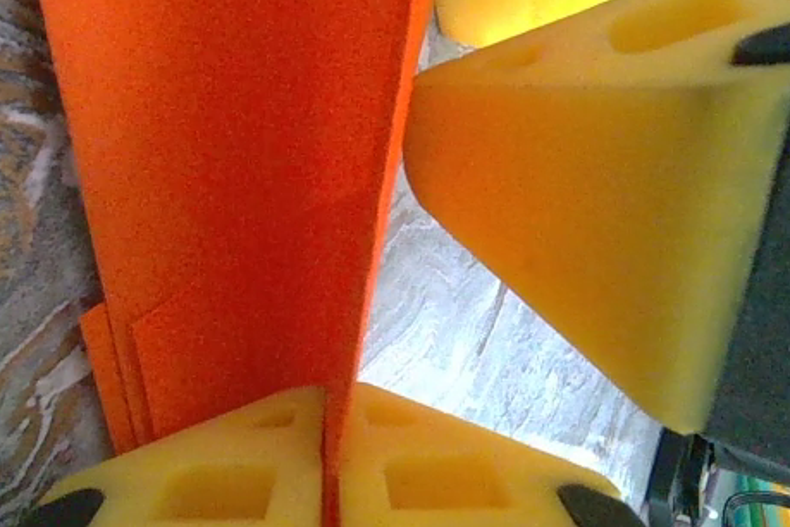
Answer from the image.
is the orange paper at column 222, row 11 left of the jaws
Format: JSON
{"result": true}
